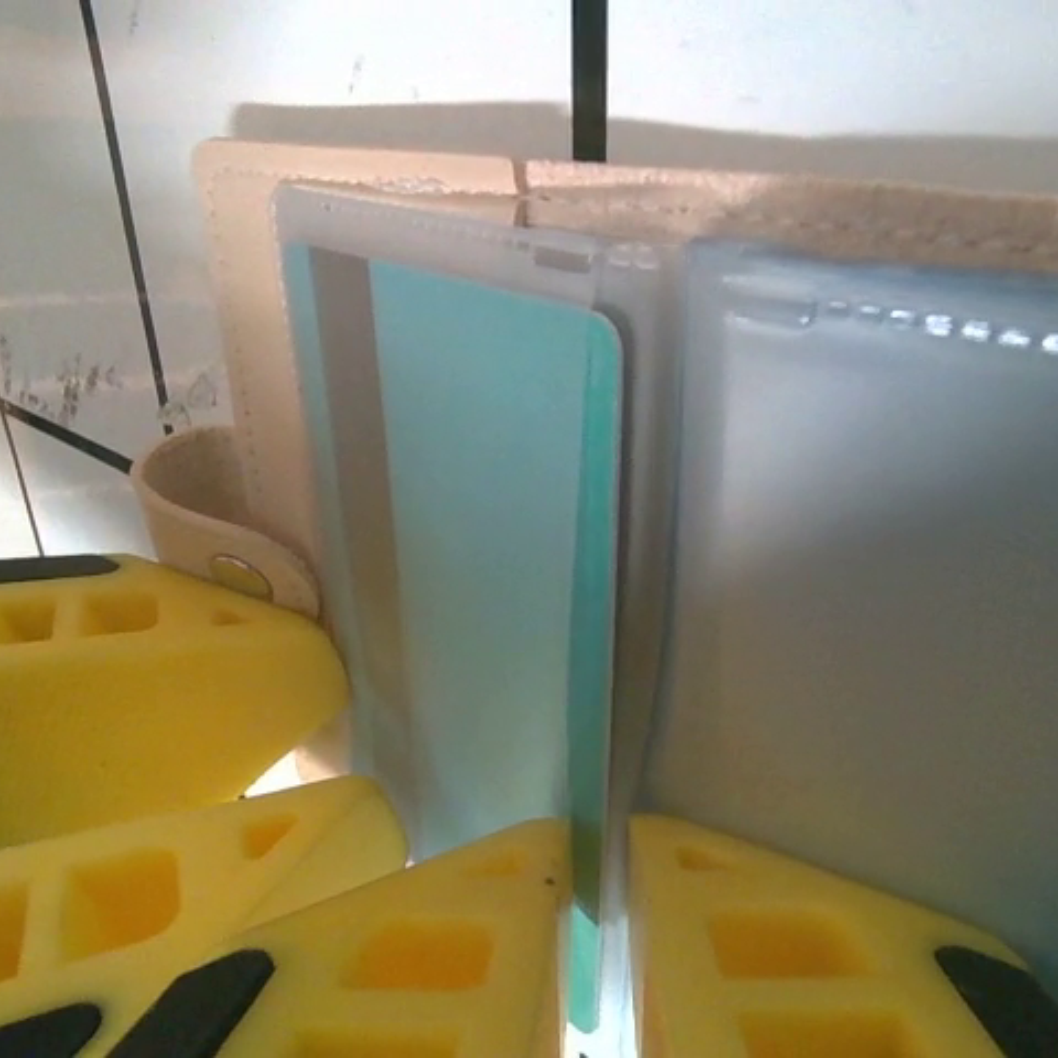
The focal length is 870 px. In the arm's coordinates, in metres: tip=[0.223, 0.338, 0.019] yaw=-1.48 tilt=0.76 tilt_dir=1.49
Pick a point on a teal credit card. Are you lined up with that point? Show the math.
Teal credit card: at (461, 402)
Where the gripper would land if lowered vertically: (600, 859)
Error right in the image ≈ -0.020 m
Error up in the image ≈ 0.046 m
Image right, in the arm's axes = (cos(yaw), sin(yaw)) = (cos(-1.48), sin(-1.48)) = (0.091, -0.996)
Image up, in the arm's axes = (-sin(yaw), cos(yaw)) = (0.996, 0.091)
Move = error right × image right + error up × image up = -0.020 × (0.091, -0.996) + 0.046 × (0.996, 0.091) = (0.044, 0.024) m
Target = tip + move = (0.223, 0.338) + (0.044, 0.024) = (0.267, 0.362) m
Length of the move = √(0.044² + 0.024²) = 0.050 m
Lined up (within 0.02 m)? 0.050 ≥ 0.02, so no
